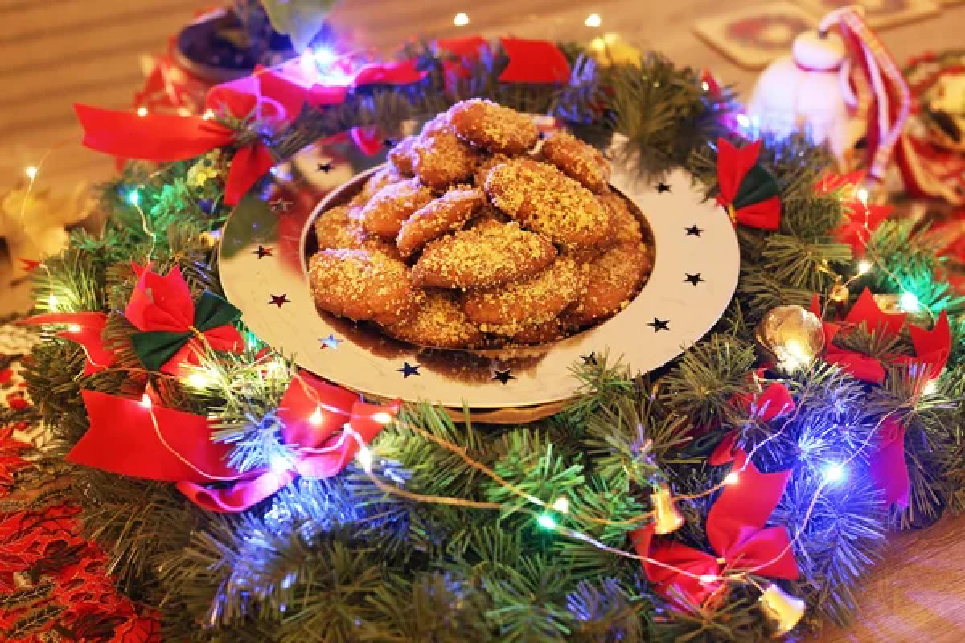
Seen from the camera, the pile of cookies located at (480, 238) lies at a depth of 75.5cm.
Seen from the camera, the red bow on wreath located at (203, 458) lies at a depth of 71.7cm.
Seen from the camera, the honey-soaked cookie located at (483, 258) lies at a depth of 74.4cm.
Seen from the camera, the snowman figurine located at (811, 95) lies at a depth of 105.1cm.
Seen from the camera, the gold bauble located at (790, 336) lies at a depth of 75.0cm.
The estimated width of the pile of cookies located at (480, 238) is 19.2cm.
